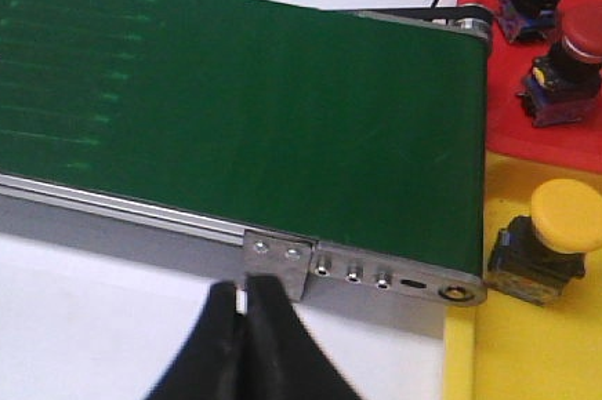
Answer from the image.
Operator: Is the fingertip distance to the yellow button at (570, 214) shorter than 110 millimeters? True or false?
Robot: False
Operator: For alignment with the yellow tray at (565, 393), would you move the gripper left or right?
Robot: right
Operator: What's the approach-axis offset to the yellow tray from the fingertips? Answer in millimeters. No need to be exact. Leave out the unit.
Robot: 184
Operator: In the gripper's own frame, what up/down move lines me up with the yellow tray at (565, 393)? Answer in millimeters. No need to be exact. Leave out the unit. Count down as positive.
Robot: 168
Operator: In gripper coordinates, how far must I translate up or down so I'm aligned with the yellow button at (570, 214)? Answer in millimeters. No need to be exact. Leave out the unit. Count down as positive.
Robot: 70
